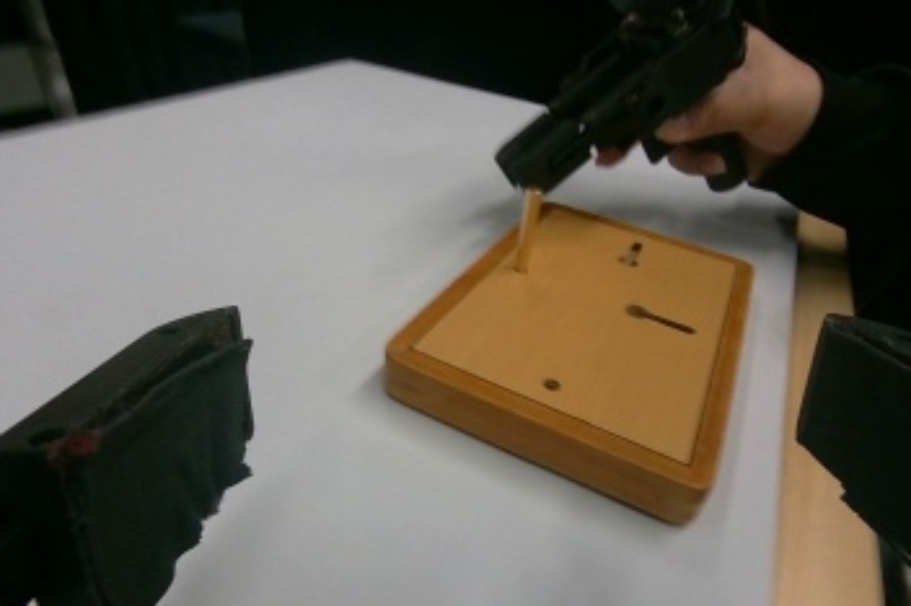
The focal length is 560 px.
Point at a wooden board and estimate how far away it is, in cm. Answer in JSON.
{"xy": [568, 356], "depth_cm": 21.0}
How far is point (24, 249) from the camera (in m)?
0.271
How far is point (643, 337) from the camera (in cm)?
22.4
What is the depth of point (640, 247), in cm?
29.1
